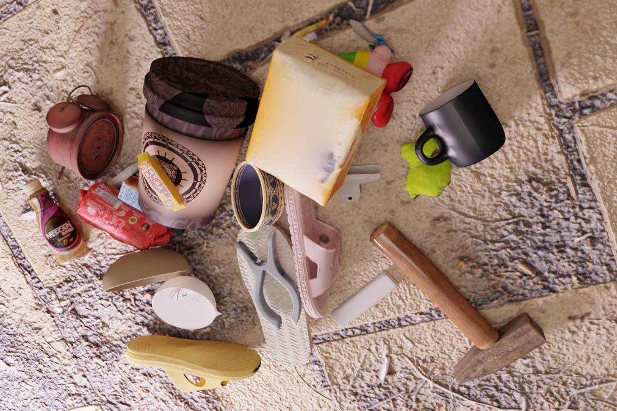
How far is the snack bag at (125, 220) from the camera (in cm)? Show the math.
Edges: (79, 189), (161, 245)
True span ≈ 17.5 cm
Apparent span = sqrt((161 - 79)^2 + (245 - 189)^2) = 99 px
Focal length ≈ 560 px
Distance = focal length * true span / apparent span = 560 * 17.5 / 99 = 99.0 cm
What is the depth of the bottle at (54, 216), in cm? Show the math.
Edges: (30, 180), (76, 259)
True span ≈ 16.9 cm
Apparent span = sqrt((76 - 30)^2 + (259 - 180)^2) = 91 px
Distance = focal length * true span / apparent span = 560 * 16.9 / 91 = 104.0 cm
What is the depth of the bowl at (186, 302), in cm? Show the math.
Edges: (151, 302), (216, 302)
True span ≈ 11.6 cm
Apparent span = 216 - 151 = 65 px
Distance = focal length * true span / apparent span = 560 * 11.6 / 65 = 99.9 cm
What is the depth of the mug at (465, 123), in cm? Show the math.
Edges: (417, 156), (493, 110)
True span ≈ 12.3 cm
Apparent span = sqrt((493 - 417)^2 + (156 - 110)^2) = 89 px
Distance = focal length * true span / apparent span = 560 * 12.3 / 89 = 77.4 cm
